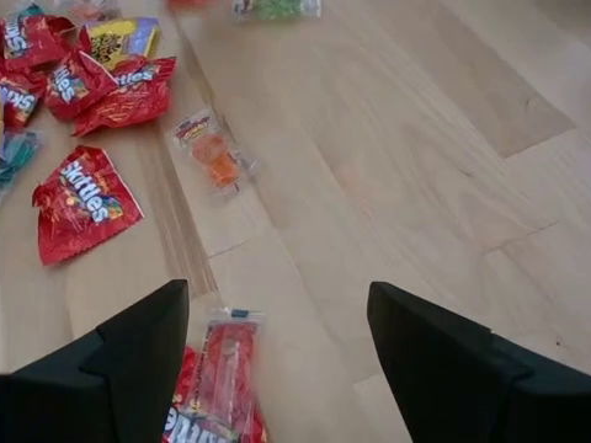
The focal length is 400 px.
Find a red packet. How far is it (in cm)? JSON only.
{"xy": [88, 201], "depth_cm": 27.2}
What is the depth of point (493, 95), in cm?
25.7
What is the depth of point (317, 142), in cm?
26.8
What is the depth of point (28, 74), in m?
0.342
